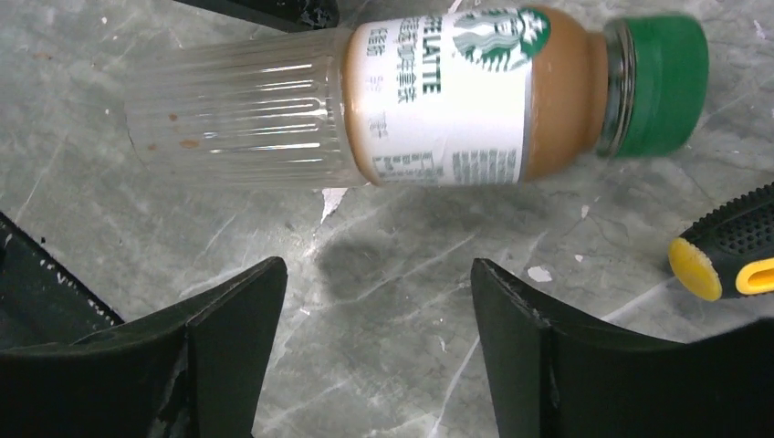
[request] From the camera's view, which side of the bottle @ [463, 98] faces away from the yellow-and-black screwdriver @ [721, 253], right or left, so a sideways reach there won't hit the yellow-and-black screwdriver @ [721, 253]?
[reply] Left
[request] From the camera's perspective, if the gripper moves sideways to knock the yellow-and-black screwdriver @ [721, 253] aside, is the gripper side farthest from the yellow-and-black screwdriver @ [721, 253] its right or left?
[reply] Left
